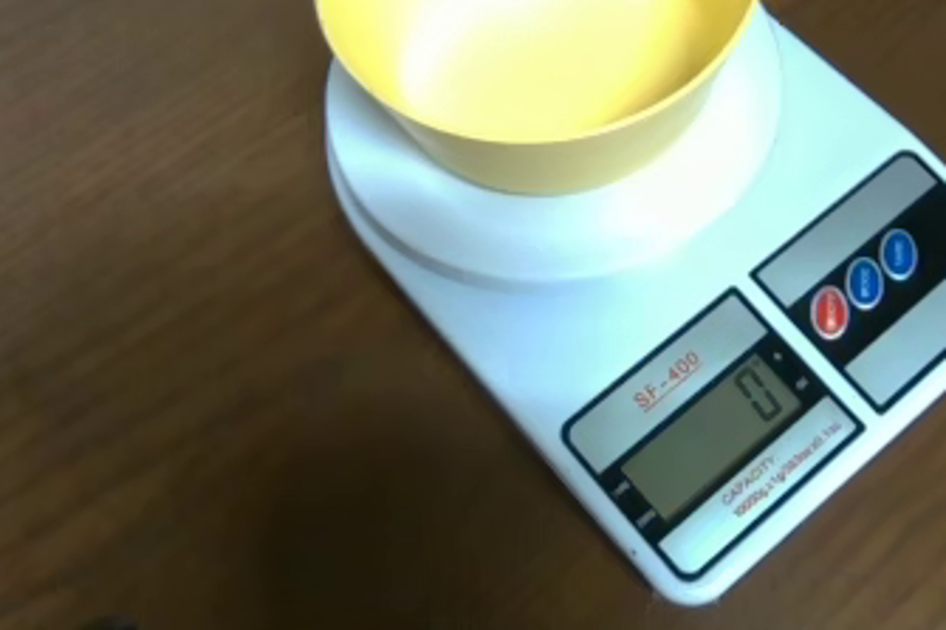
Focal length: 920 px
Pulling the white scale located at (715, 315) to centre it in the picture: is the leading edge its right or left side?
Left.
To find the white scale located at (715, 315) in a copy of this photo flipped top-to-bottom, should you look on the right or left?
Right.
